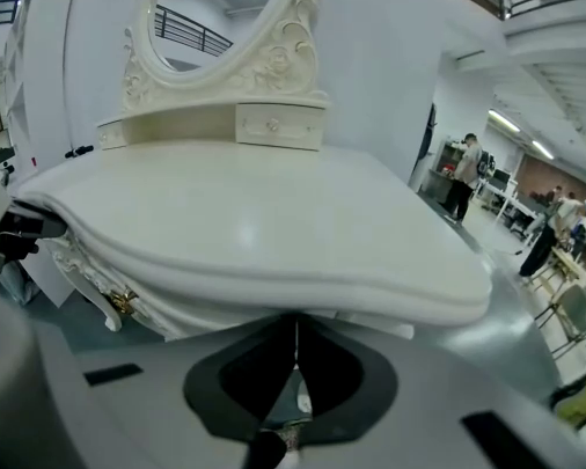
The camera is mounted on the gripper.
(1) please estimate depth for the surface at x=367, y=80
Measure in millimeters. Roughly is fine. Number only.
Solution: 316
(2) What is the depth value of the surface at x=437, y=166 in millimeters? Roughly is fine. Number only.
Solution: 2482
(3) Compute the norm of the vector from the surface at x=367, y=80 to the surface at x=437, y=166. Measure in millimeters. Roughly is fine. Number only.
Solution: 3393
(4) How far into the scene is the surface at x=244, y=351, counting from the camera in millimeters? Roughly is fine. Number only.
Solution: 63
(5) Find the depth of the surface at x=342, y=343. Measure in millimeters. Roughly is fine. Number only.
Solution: 68
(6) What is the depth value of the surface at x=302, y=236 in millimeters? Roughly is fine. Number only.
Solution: 103
